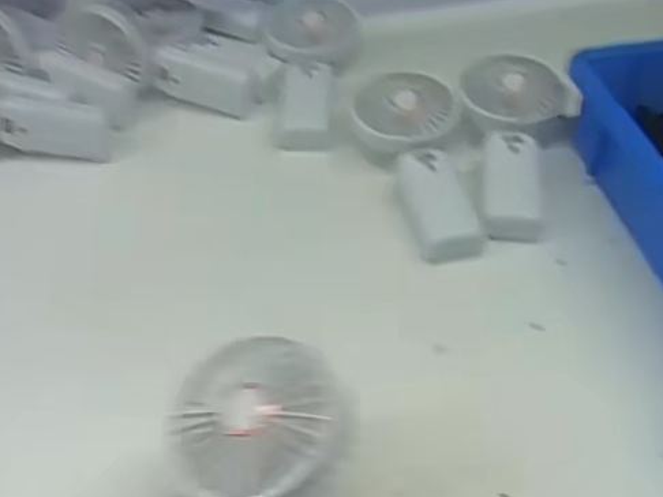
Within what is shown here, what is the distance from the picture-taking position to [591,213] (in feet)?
1.90

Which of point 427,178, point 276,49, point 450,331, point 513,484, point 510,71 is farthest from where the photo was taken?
point 276,49

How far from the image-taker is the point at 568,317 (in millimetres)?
519

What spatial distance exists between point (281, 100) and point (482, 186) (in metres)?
0.21

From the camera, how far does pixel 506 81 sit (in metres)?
0.65

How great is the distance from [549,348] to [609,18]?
52.2 cm

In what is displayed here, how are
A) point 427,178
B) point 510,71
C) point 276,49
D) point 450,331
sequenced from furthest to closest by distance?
point 276,49
point 510,71
point 427,178
point 450,331

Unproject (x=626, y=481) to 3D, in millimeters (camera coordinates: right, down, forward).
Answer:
(166, 131, 437)

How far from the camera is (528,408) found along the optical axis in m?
0.47

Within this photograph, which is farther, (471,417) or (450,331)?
(450,331)

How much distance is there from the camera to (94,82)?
0.70 metres

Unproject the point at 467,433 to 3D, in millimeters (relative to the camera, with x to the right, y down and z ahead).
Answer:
(83, 113, 470)

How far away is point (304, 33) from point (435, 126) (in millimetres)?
187

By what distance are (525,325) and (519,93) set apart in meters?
0.23

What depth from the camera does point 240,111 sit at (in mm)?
701

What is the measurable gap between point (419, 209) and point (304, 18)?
0.869 feet

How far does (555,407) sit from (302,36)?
1.434ft

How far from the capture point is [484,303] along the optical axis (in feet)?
1.75

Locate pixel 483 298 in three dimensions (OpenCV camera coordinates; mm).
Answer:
(105, 35, 536)

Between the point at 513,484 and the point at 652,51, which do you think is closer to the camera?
the point at 513,484

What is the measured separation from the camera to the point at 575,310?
0.52 m

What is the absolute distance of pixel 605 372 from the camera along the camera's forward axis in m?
0.49
